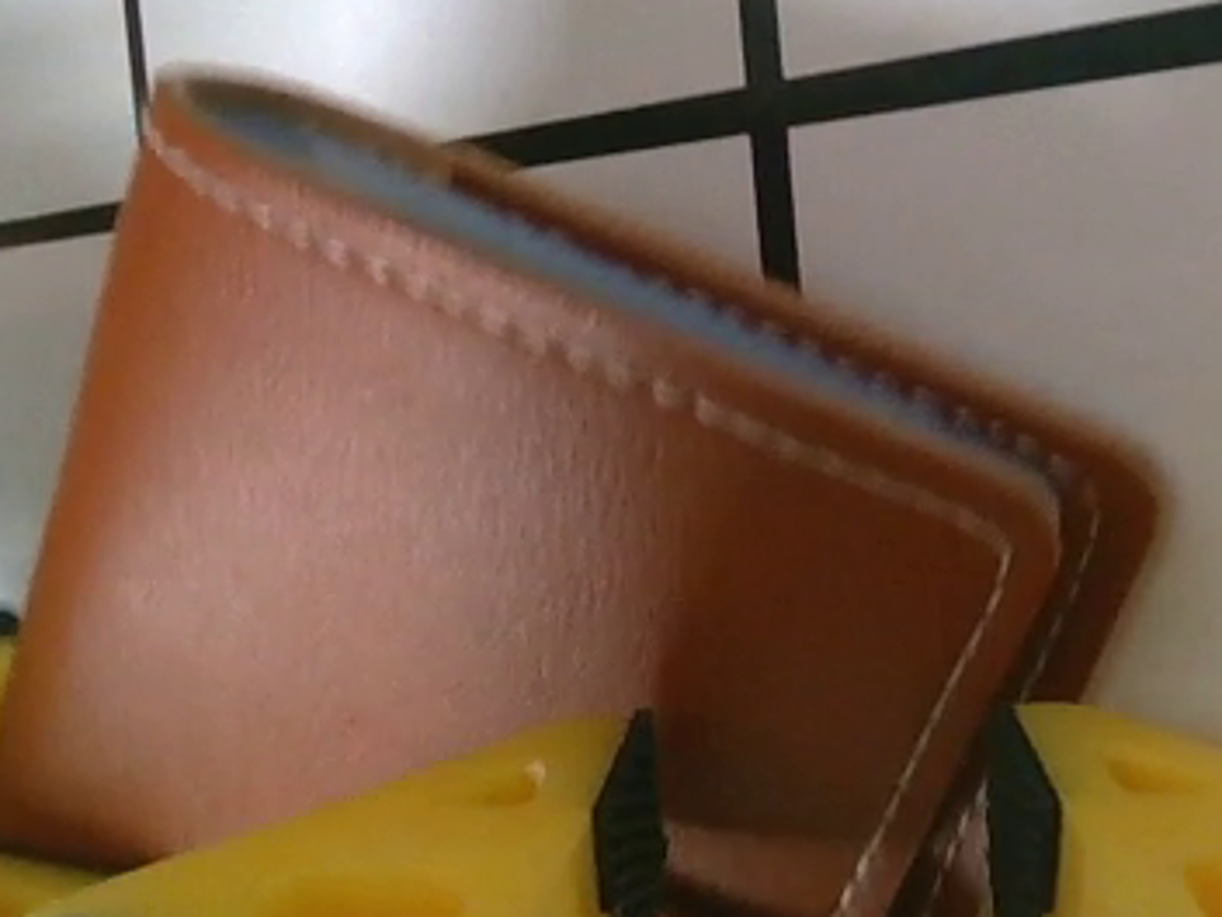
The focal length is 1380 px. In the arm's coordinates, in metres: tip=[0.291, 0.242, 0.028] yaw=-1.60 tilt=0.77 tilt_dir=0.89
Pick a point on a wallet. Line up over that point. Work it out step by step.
Wallet: at (519, 540)
Where the gripper would land: (824, 781)
Error right in the picture ≈ -0.016 m
Error up in the picture ≈ 0.017 m
Picture right, in the arm's axes = (cos(yaw), sin(yaw)) = (cos(-1.60), sin(-1.60)) = (-0.029, -1.000)
Picture up, in the arm's axes = (-sin(yaw), cos(yaw)) = (1.000, -0.029)
Move = error right × picture right + error up × picture up = -0.016 × (-0.029, -1.000) + 0.017 × (1.000, -0.029) = (0.017, 0.016) m
New position = tip + move = (0.291, 0.242) + (0.017, 0.016) = (0.308, 0.258) m
Length of the move = √(0.017² + 0.016²) = 0.023 m
Already lined up (within 0.02 m)? 0.023 ≥ 0.02, so no
